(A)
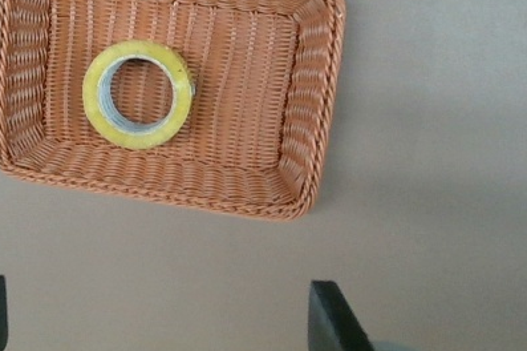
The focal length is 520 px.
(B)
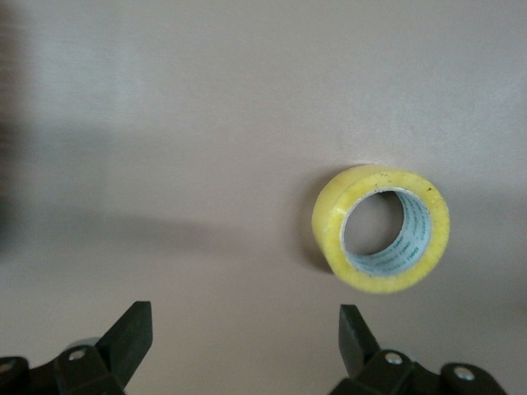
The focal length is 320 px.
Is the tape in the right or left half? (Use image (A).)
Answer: left
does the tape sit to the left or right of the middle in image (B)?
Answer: right
